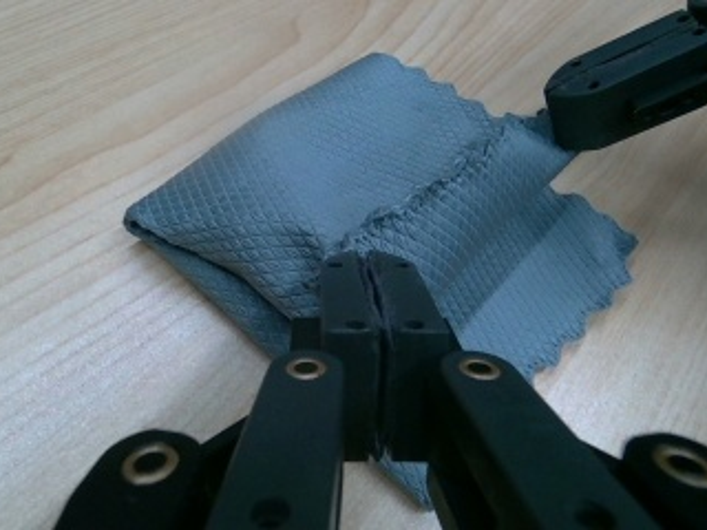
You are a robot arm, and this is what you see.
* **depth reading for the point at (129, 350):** 13 centimeters
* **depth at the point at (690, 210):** 21 centimeters
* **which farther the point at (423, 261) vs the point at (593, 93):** the point at (593, 93)
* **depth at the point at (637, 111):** 14 centimeters
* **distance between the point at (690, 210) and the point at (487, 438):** 20 centimeters
